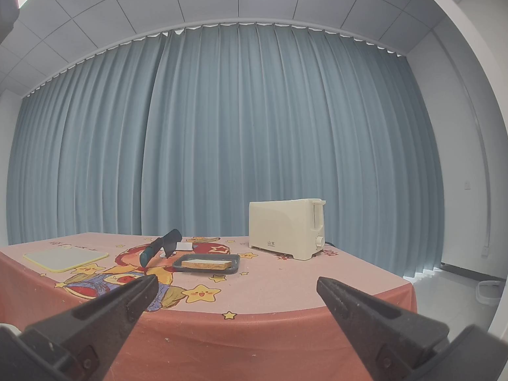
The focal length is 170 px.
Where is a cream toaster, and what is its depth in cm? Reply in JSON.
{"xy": [290, 227], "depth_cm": 45.3}
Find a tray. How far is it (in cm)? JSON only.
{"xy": [235, 265], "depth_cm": 37.7}
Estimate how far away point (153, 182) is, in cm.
128.8
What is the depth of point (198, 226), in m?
1.280
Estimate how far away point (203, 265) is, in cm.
33.1
